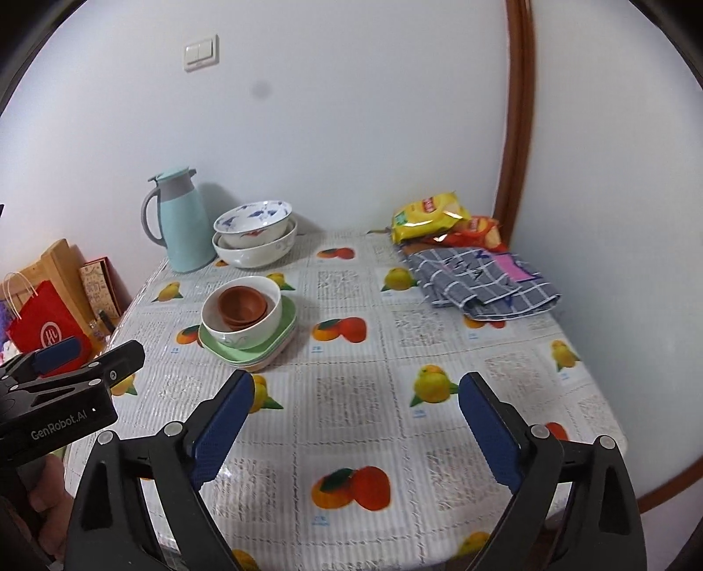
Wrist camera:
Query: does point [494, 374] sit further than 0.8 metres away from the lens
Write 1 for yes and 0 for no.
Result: 0
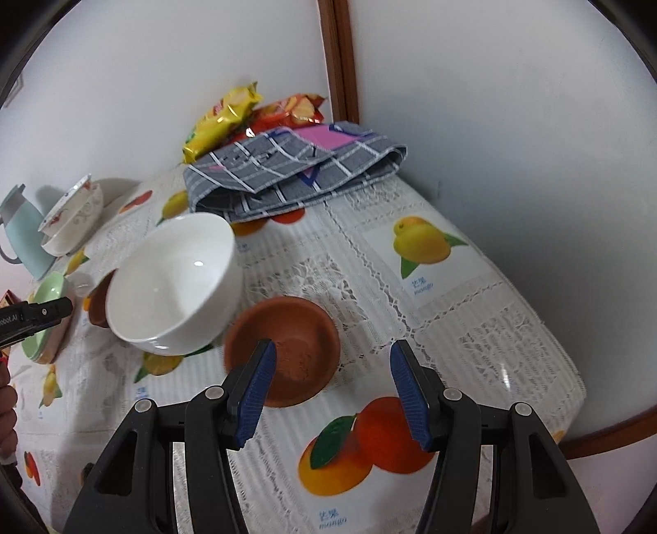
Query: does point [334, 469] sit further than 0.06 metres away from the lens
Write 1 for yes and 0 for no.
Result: 1
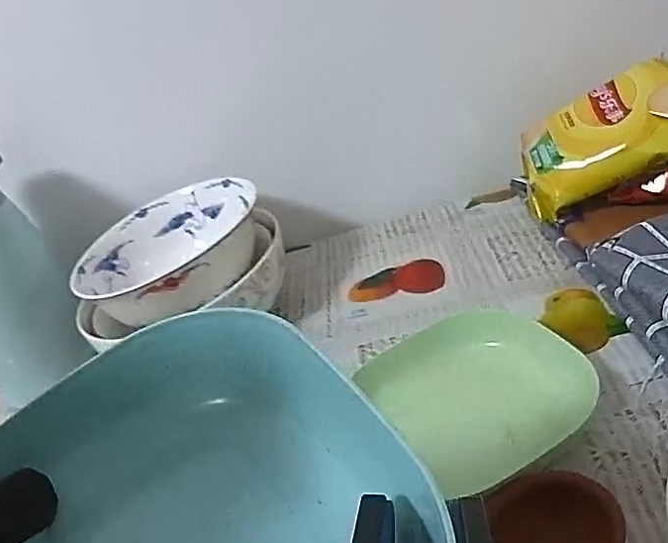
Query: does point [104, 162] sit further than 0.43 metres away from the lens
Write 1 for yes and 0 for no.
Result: 1
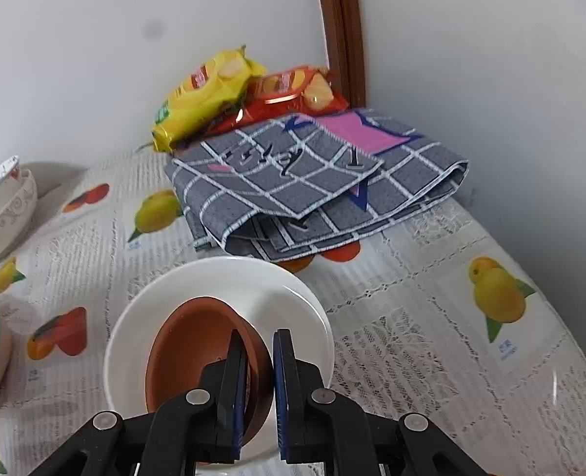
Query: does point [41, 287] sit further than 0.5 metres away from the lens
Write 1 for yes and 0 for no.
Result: 0
